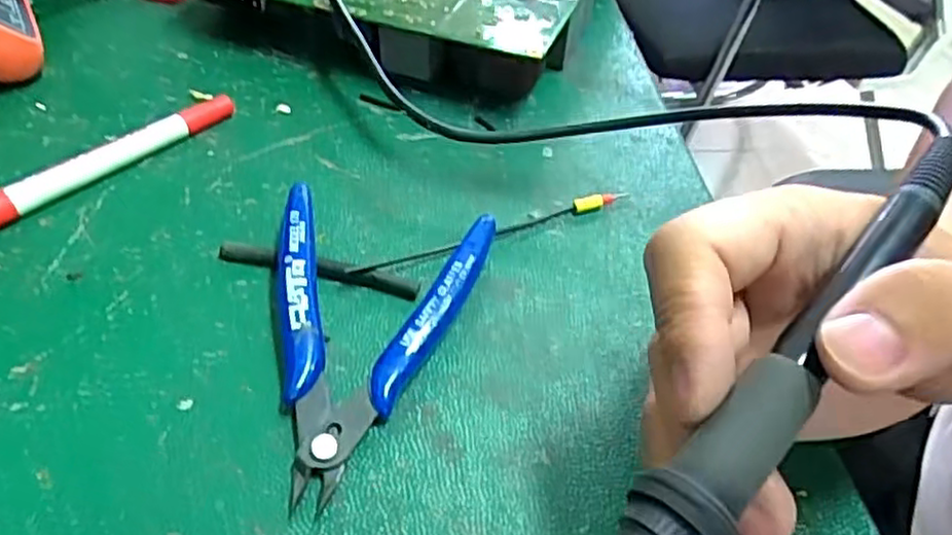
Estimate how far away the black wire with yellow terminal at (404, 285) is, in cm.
27.8
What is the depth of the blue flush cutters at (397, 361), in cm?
23.8
